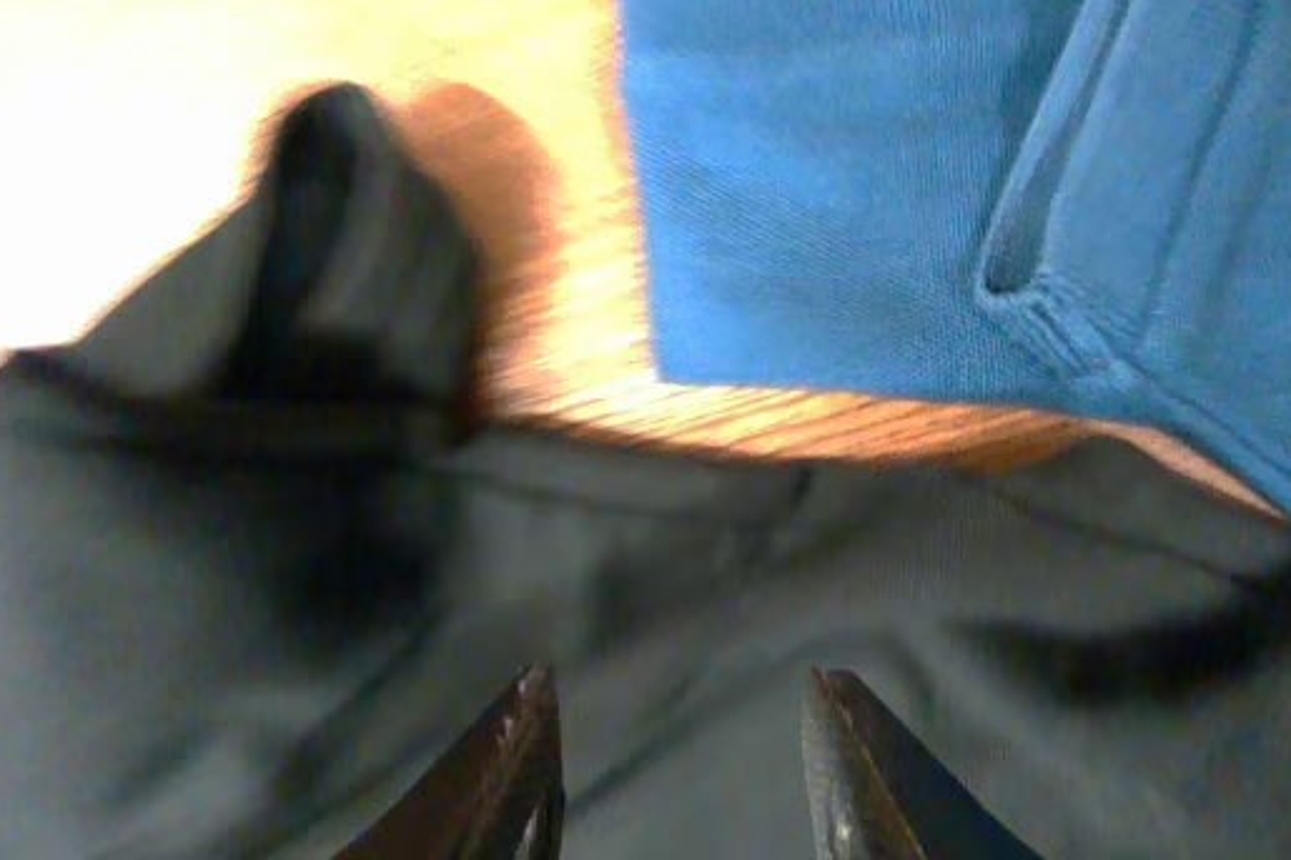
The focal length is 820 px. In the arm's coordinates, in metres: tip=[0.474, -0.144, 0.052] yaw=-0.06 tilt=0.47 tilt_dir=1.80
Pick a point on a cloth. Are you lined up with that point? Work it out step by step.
Cloth: at (249, 567)
Going straight down, the gripper lands at: (747, 597)
Gap right in the image ≈ -0.087 m
Gap up in the image ≈ 0.007 m
Image right, in the arm's axes = (cos(yaw), sin(yaw)) = (cos(-0.06), sin(-0.06)) = (0.998, -0.060)
Image up, in the arm's axes = (-sin(yaw), cos(yaw)) = (0.060, 0.998)
Move = gap right · image right + gap up · image up = -0.087 · (0.998, -0.060) + 0.007 · (0.060, 0.998) = (-0.086, 0.012) m
Goal = tip + move = (0.474, -0.144) + (-0.086, 0.012) = (0.388, -0.132) m
Distance to move = √((-0.086)² + 0.012²) = 0.087 m
Lined up (within 0.02 m)? 0.087 ≥ 0.02, so no
